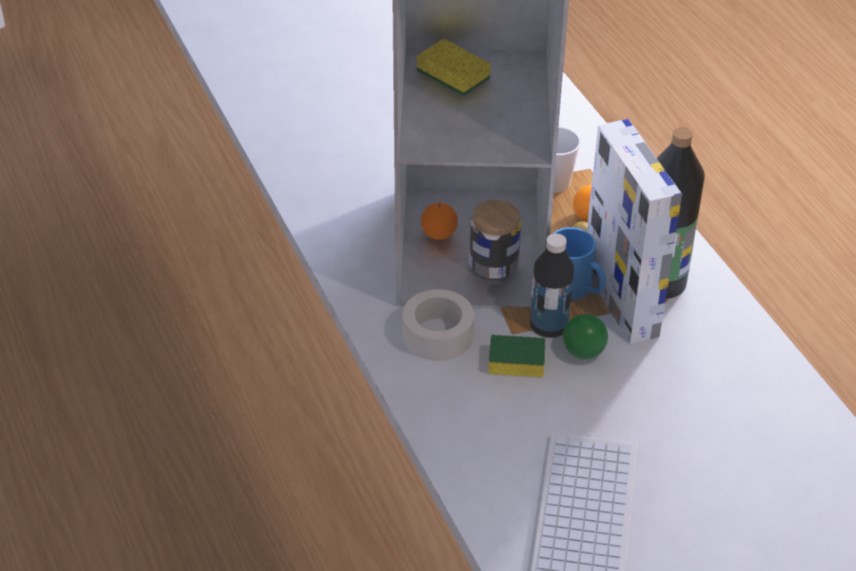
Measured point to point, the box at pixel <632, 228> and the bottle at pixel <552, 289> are 0.16m apart.
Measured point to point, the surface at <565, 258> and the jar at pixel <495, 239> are 0.16m apart.
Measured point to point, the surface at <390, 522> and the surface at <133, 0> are 1.92m apart.
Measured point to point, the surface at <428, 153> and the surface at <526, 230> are 0.38m apart.
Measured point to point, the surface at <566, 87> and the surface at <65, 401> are 1.20m apart.
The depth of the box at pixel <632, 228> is 2.37m.
